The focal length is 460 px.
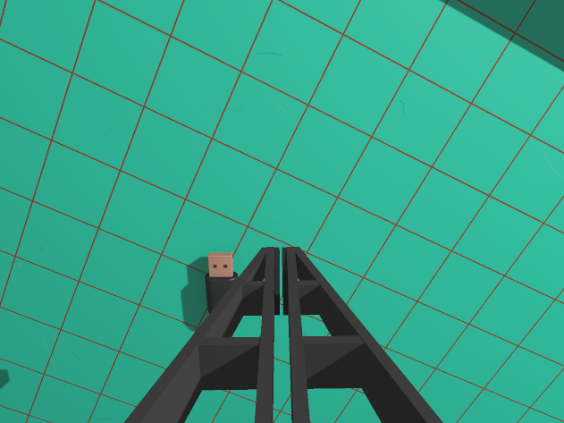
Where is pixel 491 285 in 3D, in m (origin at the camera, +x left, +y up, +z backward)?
(-0.113, -0.040, -0.246)

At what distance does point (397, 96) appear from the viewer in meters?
0.211

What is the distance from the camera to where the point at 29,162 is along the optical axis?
221 mm

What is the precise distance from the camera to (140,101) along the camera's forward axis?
0.211 meters

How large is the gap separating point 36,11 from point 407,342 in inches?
9.69

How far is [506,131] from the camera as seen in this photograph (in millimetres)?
217

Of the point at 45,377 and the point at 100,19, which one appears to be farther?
the point at 45,377

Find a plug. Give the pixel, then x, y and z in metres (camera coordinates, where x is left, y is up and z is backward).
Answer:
(219, 277), at (0.032, -0.034, -0.235)

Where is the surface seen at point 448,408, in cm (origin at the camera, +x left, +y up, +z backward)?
(-10.1, -11.9, -27.7)

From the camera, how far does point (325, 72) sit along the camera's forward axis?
0.679 ft

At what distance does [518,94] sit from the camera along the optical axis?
0.210 meters

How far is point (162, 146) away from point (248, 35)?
0.065m

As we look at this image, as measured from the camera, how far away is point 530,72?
0.679ft

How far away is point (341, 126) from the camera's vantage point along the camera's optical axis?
21.6 cm

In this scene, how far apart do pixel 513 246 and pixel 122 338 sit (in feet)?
0.714

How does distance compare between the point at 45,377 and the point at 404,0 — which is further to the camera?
the point at 45,377

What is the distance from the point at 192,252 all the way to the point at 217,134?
64 mm
